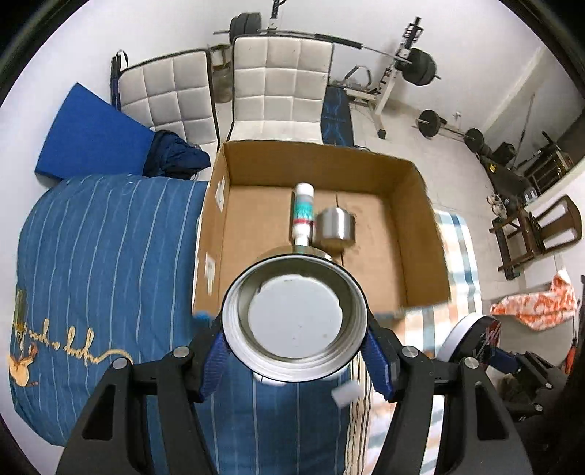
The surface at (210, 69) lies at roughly 0.54 m from the camera.
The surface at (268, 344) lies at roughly 0.09 m from the camera.
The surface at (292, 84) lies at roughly 0.73 m from the camera.
